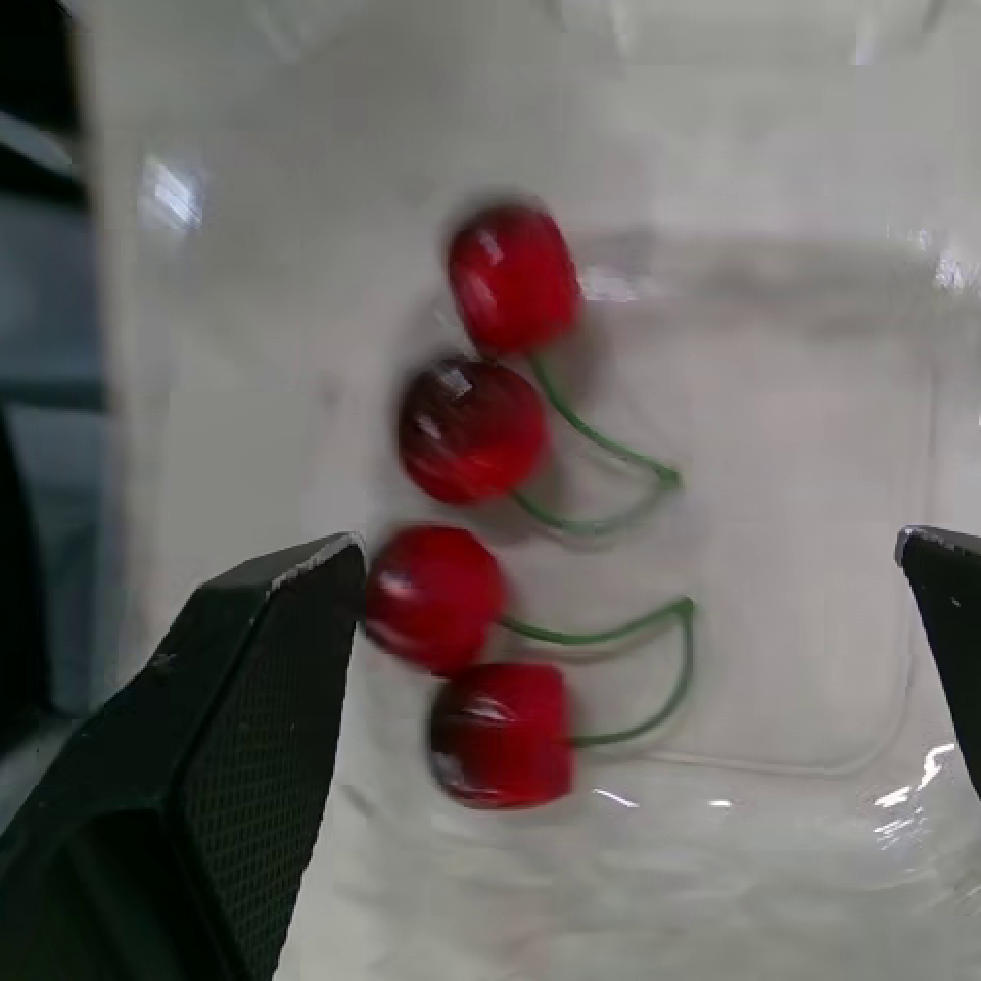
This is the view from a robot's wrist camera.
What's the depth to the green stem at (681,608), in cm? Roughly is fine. 17 centimetres
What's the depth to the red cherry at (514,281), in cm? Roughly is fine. 15 centimetres
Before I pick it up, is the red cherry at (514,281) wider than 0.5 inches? yes
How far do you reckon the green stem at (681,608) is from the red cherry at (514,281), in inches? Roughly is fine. 3 inches
